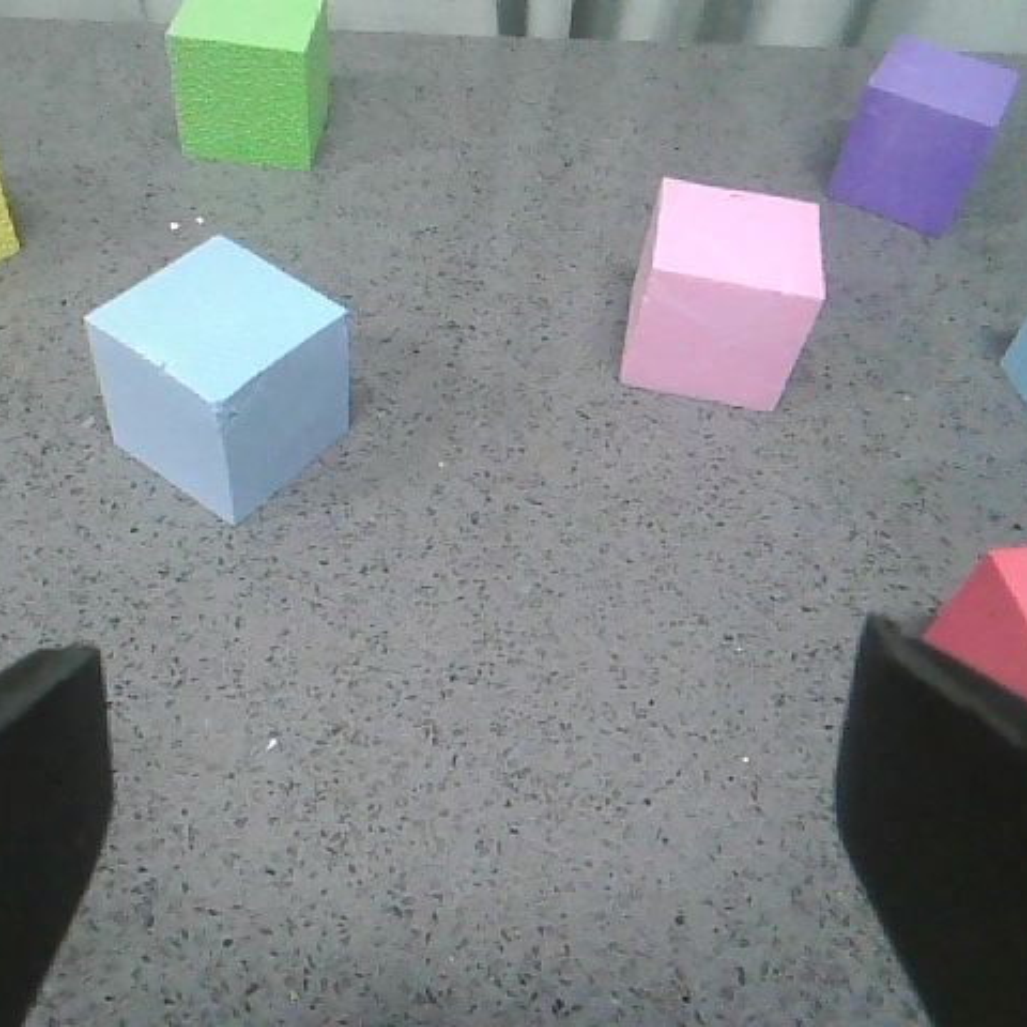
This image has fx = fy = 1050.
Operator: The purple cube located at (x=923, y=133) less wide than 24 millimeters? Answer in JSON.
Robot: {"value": false}
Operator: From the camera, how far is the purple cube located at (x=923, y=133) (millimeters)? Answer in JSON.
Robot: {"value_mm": 480}
